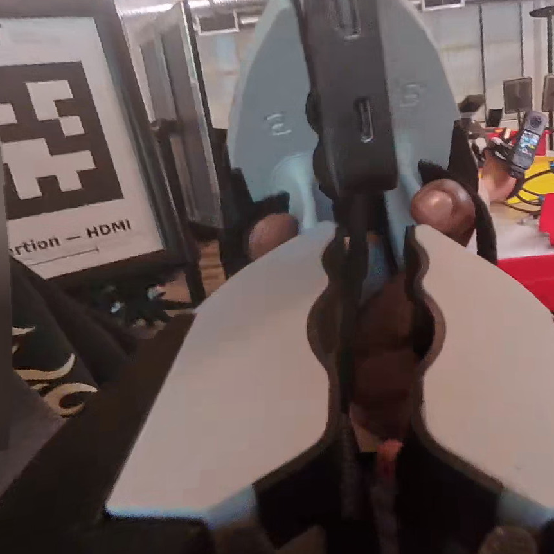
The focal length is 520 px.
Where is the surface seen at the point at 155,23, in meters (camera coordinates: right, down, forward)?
(-0.166, -0.375, 0.801)

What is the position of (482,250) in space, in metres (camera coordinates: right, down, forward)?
(0.067, -0.008, 0.155)

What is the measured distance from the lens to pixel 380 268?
0.156 m

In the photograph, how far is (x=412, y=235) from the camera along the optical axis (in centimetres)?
11.6

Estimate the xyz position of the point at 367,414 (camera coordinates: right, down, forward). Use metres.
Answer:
(0.031, 0.044, 0.167)

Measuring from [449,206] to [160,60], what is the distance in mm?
768

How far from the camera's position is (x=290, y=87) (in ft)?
0.422

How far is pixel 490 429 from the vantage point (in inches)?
2.75

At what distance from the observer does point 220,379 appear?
0.085 m

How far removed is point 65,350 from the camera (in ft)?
1.072

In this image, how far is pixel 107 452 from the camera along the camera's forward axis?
7.6 centimetres

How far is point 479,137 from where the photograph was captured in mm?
1300

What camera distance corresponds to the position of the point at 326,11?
9.3cm
